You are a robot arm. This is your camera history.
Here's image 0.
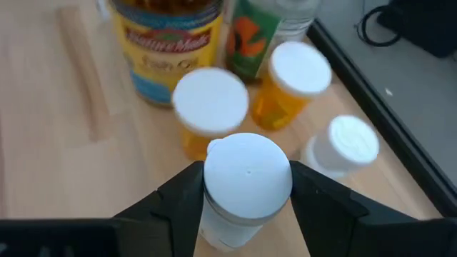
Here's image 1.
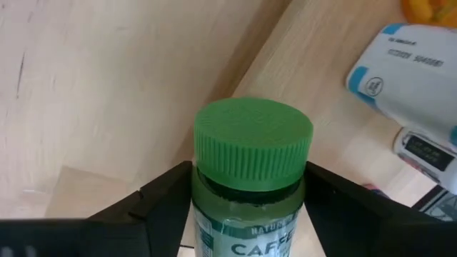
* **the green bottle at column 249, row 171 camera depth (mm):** 78
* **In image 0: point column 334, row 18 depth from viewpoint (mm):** 1642
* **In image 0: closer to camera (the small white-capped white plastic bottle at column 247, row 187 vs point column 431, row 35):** small white-capped white plastic bottle at column 247, row 187
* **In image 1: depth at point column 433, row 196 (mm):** 252
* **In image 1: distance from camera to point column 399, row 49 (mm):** 96
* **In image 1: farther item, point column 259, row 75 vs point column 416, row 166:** point column 416, row 166
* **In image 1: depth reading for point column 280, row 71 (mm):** 110
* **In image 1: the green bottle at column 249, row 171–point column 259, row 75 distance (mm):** 51
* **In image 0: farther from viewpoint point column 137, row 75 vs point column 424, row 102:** point column 424, row 102
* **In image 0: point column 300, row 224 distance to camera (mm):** 92
